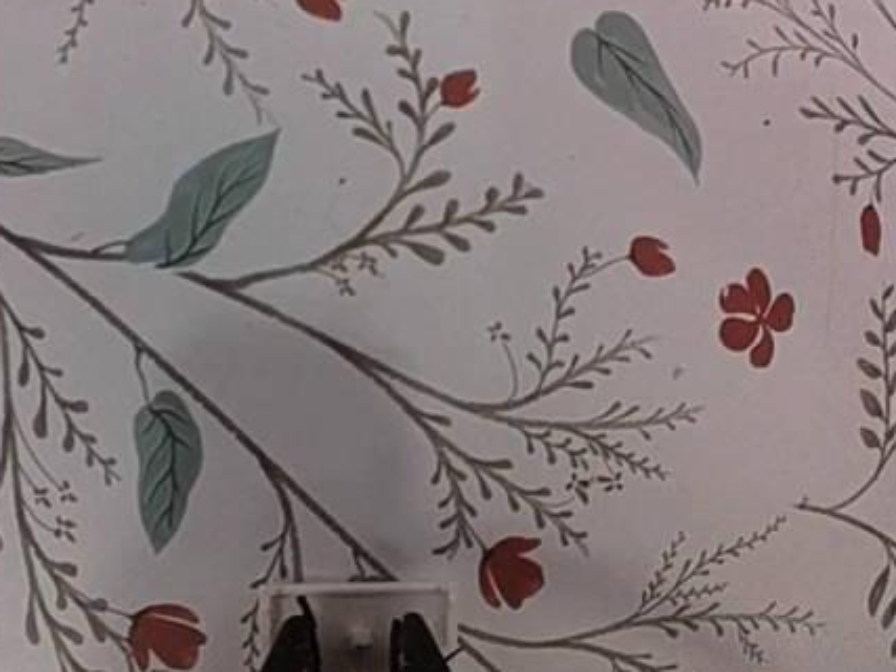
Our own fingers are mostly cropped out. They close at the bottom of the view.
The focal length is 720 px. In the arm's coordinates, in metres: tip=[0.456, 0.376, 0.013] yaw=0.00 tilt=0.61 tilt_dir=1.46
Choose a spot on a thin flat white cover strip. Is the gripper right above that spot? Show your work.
Thin flat white cover strip: at (359, 601)
Where the gripper would land: (350, 630)
Error right in the image: about 0.002 m
Error up in the image: about 0.005 m
Image right, in the arm's axes = (cos(yaw), sin(yaw)) = (cos(0.00), sin(0.00)) = (1.000, 0.000)
Image up, in the arm's axes = (-sin(yaw), cos(yaw)) = (0.000, 1.000)
Move = error right * image right + error up * image up = 0.002 * (1.000, 0.000) + 0.005 * (0.000, 1.000) = (0.002, 0.005) m
Goal = tip + move = (0.456, 0.376) + (0.002, 0.005) = (0.458, 0.381) m
Length of the move = sqrt(0.002^2 + 0.005^2) = 0.005 m
Lined up (within 0.02 m)? 0.005 < 0.02, so yes
